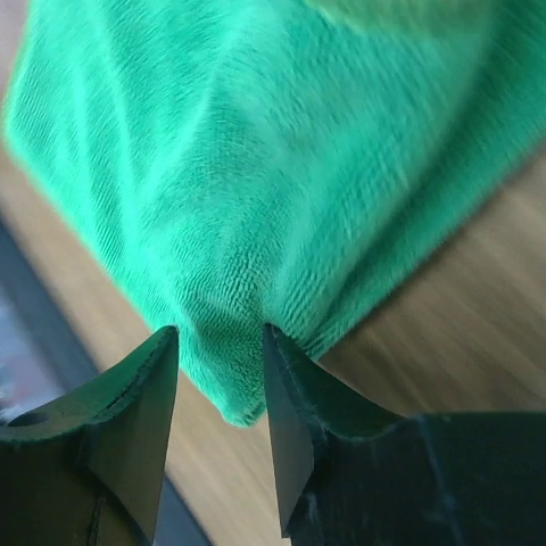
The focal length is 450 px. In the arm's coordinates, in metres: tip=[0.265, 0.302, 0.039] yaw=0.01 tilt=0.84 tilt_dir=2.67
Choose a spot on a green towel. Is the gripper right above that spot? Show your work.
Green towel: at (246, 147)
Going straight down, the gripper lands at: (228, 329)
Gap right in the image ≈ 0.003 m
Gap up in the image ≈ 0.060 m
Image right, in the arm's axes = (cos(yaw), sin(yaw)) = (cos(0.01), sin(0.01)) = (1.000, 0.010)
Image up, in the arm's axes = (-sin(yaw), cos(yaw)) = (-0.010, 1.000)
Move = gap right × image right + gap up × image up = 0.003 × (1.000, 0.010) + 0.060 × (-0.010, 1.000) = (0.002, 0.060) m
New position = tip + move = (0.265, 0.302) + (0.002, 0.060) = (0.267, 0.362) m
Distance to move = √(0.002² + 0.060²) = 0.060 m
Lined up (within 0.02 m)? 0.060 ≥ 0.02, so no
